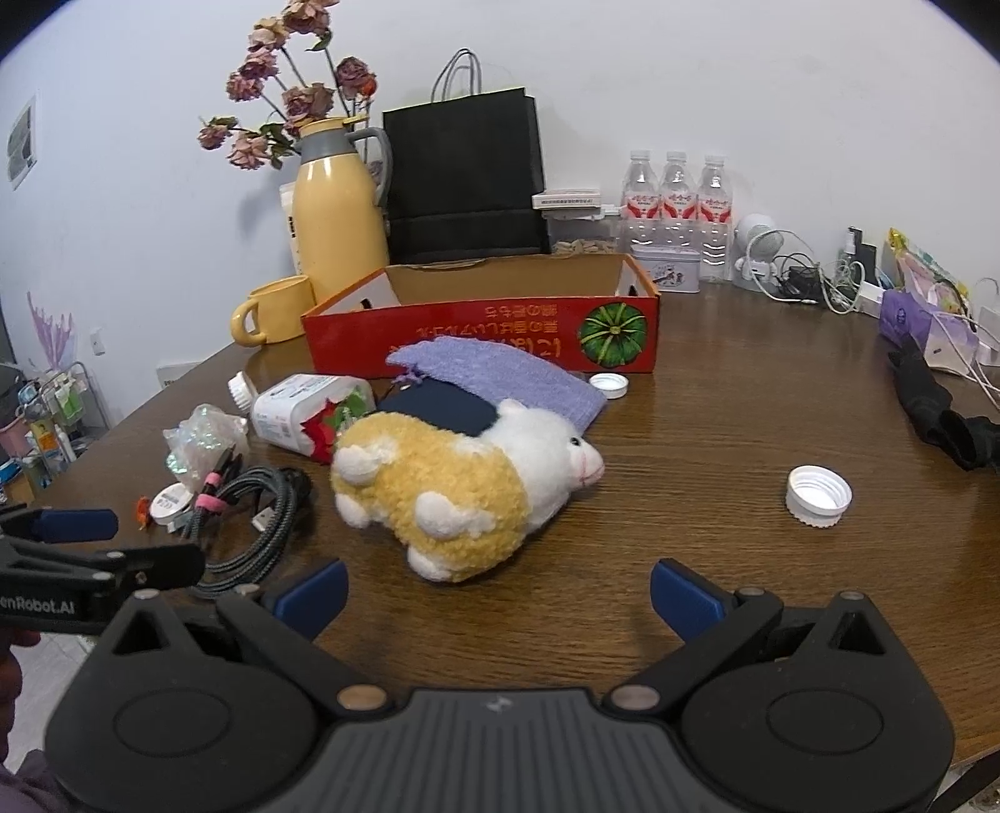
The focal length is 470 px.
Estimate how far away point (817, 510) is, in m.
0.210
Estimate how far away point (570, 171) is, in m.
0.693
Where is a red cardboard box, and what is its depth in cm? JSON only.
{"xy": [585, 311], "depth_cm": 36.8}
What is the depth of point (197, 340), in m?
1.078
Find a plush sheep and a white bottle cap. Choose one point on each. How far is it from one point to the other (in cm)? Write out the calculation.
Plush sheep: pixel (463, 501), depth: about 18.4 cm
White bottle cap: pixel (817, 498), depth: about 21.5 cm
Offset in the image plane: about 19.1 cm
Depth offset = 21.5 - 18.4 = 3.1 cm
Total distance = sqrt(offset in the image plane^2 + depth offset^2) = sqrt(19.1^2 + 3.1^2) = 19.3 cm
